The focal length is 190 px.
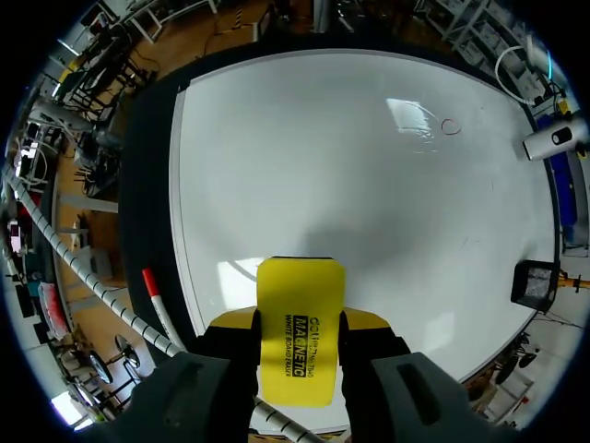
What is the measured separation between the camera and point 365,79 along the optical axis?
0.195 m

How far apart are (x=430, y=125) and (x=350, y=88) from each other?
0.379 feet

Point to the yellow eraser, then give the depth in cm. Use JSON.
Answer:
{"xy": [300, 341], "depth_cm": 9.3}

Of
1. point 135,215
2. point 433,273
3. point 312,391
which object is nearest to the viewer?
point 312,391

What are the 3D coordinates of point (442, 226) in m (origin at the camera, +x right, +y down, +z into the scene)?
(0.168, 0.001, 0.183)

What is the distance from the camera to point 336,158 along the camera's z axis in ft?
0.628

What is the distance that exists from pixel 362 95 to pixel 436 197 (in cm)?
15.3

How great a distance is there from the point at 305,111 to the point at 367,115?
0.073m

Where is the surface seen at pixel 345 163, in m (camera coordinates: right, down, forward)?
(0.047, -0.064, 0.191)

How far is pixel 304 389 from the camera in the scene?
0.291 ft

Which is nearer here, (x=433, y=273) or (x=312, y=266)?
(x=312, y=266)

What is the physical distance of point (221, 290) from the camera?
19.0 cm

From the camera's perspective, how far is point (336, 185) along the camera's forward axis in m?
0.190

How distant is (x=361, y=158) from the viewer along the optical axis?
0.190m

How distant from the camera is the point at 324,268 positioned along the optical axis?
0.324 ft

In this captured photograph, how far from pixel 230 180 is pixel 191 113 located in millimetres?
127

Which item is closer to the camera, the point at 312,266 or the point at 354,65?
the point at 312,266

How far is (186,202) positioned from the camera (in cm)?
19.6
